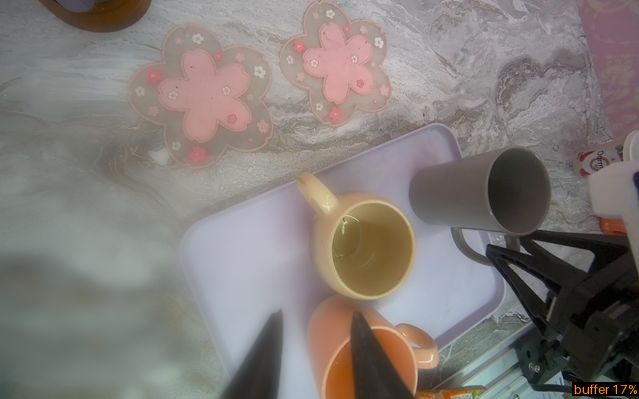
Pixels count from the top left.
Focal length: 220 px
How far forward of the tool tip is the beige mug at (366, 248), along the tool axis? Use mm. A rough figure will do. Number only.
147
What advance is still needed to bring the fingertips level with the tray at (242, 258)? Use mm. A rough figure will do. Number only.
141
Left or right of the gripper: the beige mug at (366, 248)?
right
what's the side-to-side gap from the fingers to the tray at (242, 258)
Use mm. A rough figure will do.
84 to the left
